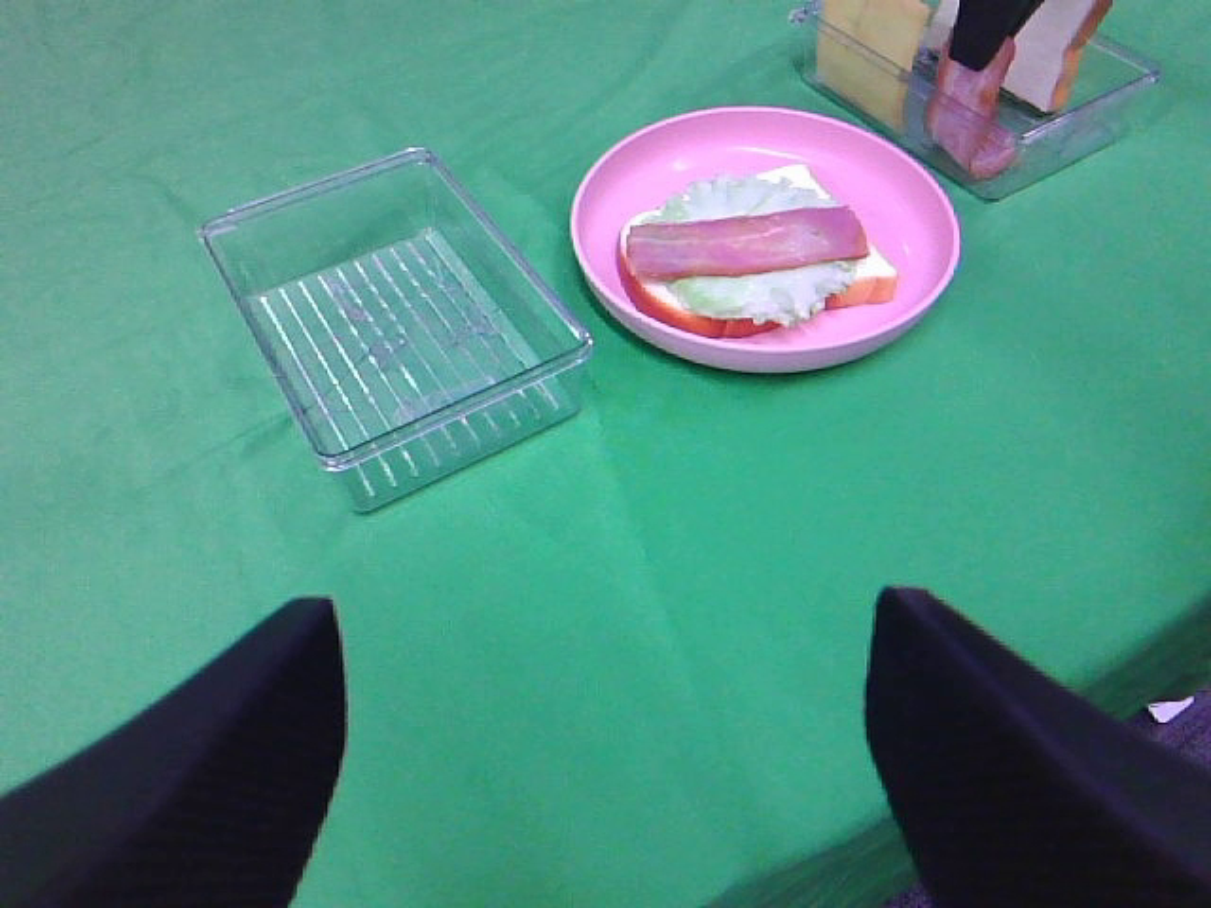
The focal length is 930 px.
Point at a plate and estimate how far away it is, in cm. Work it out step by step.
Location: (905, 212)
Edge pixels: (572, 239), (958, 239)
Span in pixels = 958 − 572 = 386 px
Actual span ≈ 20.9 cm
Depth = focal length × actual span ÷ span in pixels = 930 × 20.9 ÷ 386 = 50.4 cm
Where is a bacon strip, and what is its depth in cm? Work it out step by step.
Location: (750, 244)
Edge pixels: (627, 255), (864, 232)
Span in pixels = √((864 − 627)² + (255 − 232)²) = 238 px
Actual span ≈ 12.9 cm
Depth = focal length × actual span ÷ span in pixels = 930 × 12.9 ÷ 238 = 50.4 cm
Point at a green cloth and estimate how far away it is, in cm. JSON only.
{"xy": [608, 628], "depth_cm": 39.2}
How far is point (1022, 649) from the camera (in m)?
0.383
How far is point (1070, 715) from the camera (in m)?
0.086
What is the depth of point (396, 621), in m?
0.397
